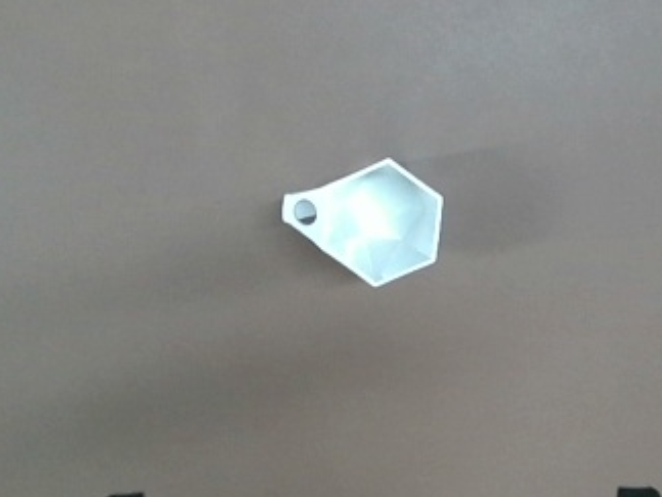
Operator: What depth does the camera see the spot at pixel (652,352) at?
Robot: Around 620 mm.
Operator: What is the direct line distance between the spot at pixel (652,352) and the spot at pixel (54,358)?
Robot: Around 485 mm.
Operator: Estimate the camera's range to the spot at pixel (35,248).
Robot: Around 659 mm.
Operator: what is distance of the spot at pixel (513,207) to the camera
Robot: Around 611 mm.
Operator: What's the distance to the spot at pixel (54,358) from the camera position?
Robot: Around 675 mm.
Operator: 300 mm: is the spot at pixel (303,209) farther than that from the camera? (Y/N)
Robot: Y.
Operator: How far from the camera would you say the spot at pixel (405,103) is?
Robot: Around 605 mm.
Operator: From where this photo was taken, how far away is the spot at pixel (29,467)?
Robot: Around 696 mm.
